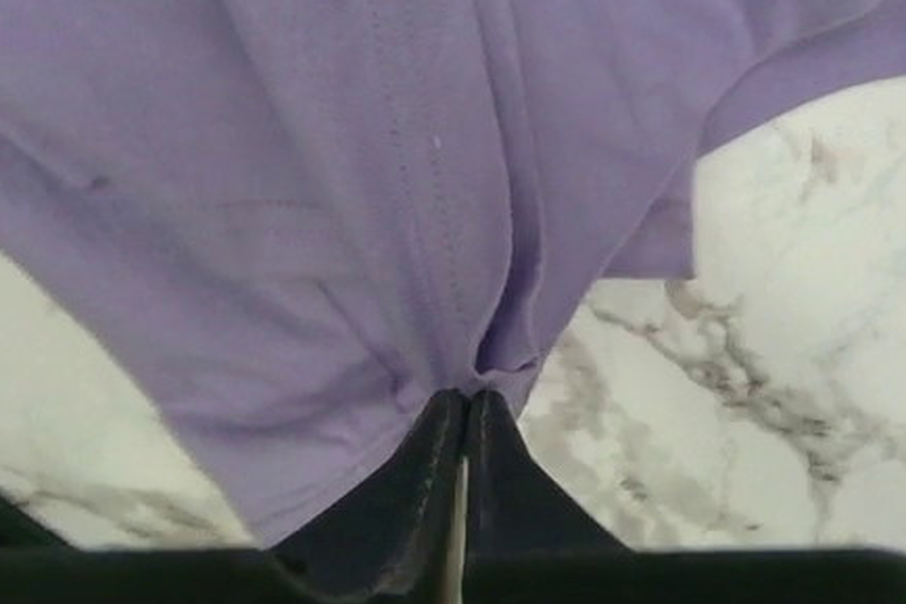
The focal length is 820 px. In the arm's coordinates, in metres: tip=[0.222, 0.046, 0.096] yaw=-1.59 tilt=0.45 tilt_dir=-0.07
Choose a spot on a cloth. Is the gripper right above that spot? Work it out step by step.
Cloth: pixel (318, 88)
Spot straight below the gripper: (470, 340)
Offset right in the picture ~ -0.030 m
Offset up in the picture ~ 0.049 m
Picture right, in the arm's axes = (cos(yaw), sin(yaw)) = (cos(-1.59), sin(-1.59)) = (-0.019, -1.000)
Picture up, in the arm's axes = (-sin(yaw), cos(yaw)) = (1.000, -0.019)
Move = offset right * picture right + offset up * picture up = -0.030 * (-0.019, -1.000) + 0.049 * (1.000, -0.019) = (0.050, 0.029) m
New position = tip + move = (0.222, 0.046) + (0.050, 0.029) = (0.272, 0.075) m
Length of the move = sqrt(0.050**2 + 0.029**2) = 0.058 m
Lined up (within 0.02 m)? 0.058 >= 0.02, so no
